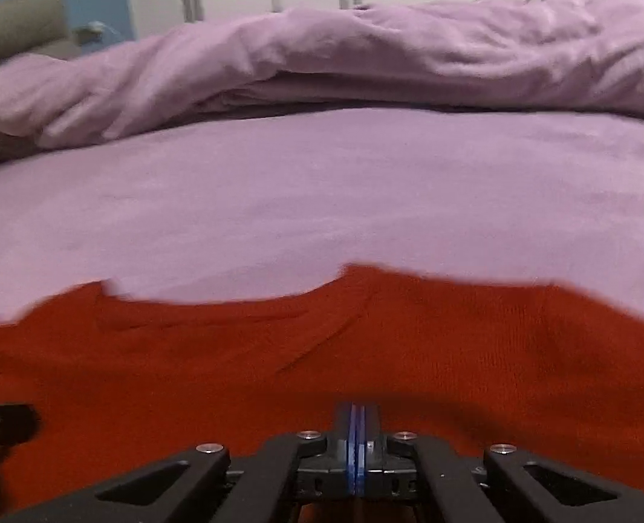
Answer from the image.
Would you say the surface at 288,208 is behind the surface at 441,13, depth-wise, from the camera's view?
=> No.
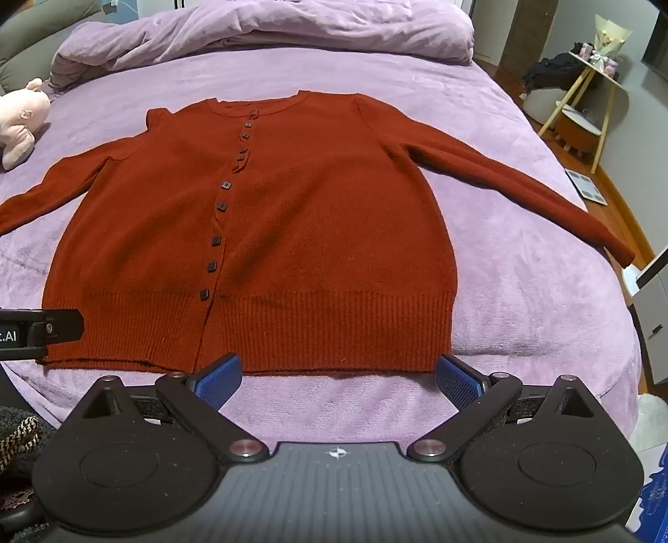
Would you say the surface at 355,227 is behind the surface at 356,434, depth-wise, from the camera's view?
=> Yes.
